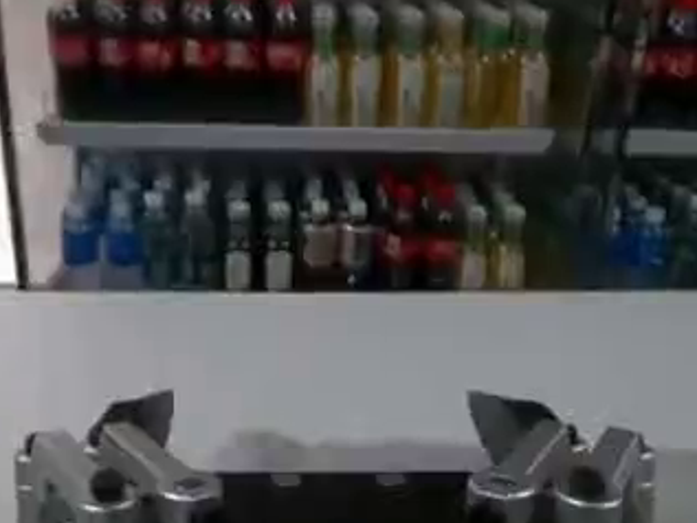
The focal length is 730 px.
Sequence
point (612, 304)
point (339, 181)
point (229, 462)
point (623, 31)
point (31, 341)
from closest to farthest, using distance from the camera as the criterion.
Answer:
point (229, 462)
point (31, 341)
point (612, 304)
point (623, 31)
point (339, 181)

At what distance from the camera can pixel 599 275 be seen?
1.40m

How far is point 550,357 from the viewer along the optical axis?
1.516 feet

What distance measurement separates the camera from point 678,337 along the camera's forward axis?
497mm

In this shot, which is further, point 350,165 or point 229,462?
point 350,165

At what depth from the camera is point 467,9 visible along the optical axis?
1.30m

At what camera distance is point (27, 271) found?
1170mm

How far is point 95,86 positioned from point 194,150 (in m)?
0.28

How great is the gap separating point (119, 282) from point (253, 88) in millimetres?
427

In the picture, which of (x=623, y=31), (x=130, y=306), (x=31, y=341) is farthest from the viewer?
(x=623, y=31)

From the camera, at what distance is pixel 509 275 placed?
138.2 cm

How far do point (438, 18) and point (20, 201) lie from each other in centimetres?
75.9

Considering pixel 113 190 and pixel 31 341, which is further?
pixel 113 190

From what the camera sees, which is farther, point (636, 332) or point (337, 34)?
point (337, 34)

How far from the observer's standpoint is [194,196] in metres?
1.27

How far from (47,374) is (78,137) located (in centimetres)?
87.3

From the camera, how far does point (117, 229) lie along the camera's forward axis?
4.103 ft

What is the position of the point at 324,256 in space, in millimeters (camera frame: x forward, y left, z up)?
(1322, 47, 11)

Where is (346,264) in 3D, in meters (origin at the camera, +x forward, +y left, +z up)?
(1.339, 0.007, -0.005)

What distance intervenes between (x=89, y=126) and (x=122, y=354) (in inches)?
33.53

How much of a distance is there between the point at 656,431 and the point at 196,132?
95.1cm

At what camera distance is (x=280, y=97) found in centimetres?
123.9

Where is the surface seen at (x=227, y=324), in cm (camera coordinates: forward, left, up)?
(47.1, 8.0, -4.1)
